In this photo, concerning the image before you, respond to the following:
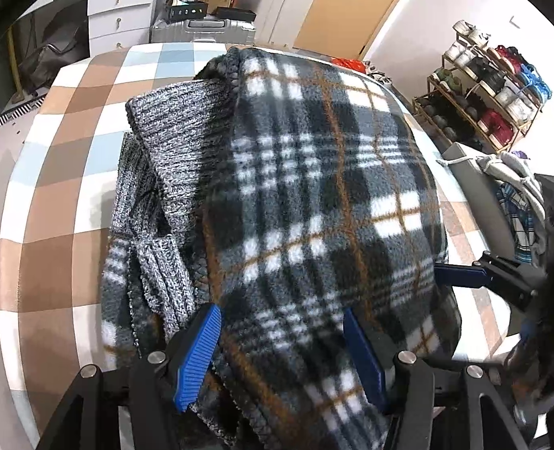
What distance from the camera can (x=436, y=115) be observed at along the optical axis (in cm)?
117.0

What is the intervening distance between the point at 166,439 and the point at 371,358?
2.63 inches

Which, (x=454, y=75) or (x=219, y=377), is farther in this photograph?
(x=454, y=75)

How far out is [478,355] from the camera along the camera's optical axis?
0.208 metres

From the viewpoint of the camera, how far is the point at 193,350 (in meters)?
0.075

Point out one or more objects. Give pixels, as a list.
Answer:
- bench (60,199)
- plaid fleece garment (321,199)

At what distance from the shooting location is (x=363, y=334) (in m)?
0.084

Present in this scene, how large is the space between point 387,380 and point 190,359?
64 mm

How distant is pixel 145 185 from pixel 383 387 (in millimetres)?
142

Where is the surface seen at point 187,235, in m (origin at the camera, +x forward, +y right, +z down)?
(0.116, -0.043, 0.005)

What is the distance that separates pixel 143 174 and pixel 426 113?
64.35 inches

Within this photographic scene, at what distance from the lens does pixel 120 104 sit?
24.1 cm

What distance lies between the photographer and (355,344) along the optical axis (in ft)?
0.290

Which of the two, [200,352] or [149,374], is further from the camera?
[200,352]

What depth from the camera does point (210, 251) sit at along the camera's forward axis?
0.365ft

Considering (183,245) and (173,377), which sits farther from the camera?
(183,245)

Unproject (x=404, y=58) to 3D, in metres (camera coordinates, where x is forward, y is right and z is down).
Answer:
(1.369, 0.930, -1.277)

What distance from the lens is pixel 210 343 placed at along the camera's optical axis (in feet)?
0.303
